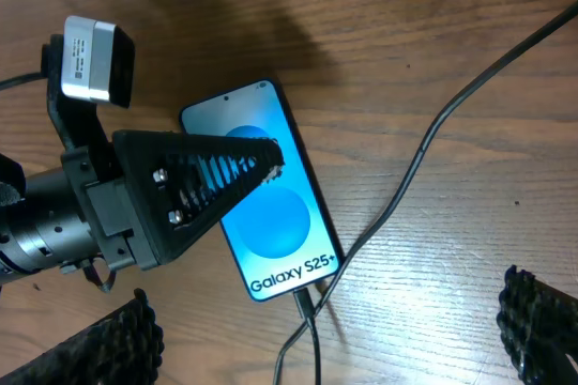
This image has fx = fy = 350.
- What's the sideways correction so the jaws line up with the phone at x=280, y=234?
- left 0.030 m
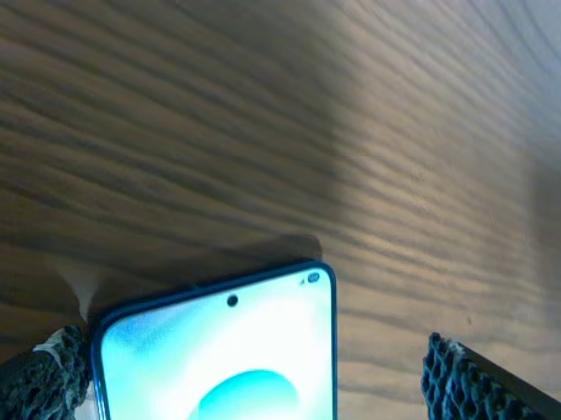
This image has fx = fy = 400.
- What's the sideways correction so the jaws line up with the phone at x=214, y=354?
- left 0.012 m
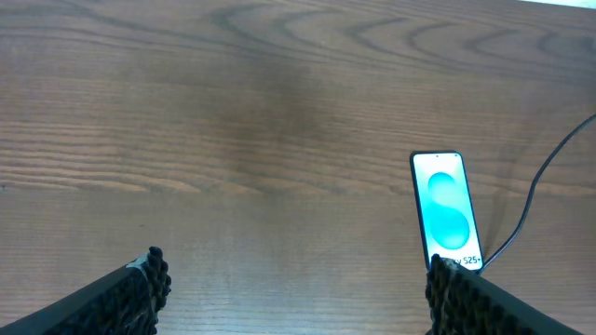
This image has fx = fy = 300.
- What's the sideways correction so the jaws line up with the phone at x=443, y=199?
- right 0.190 m
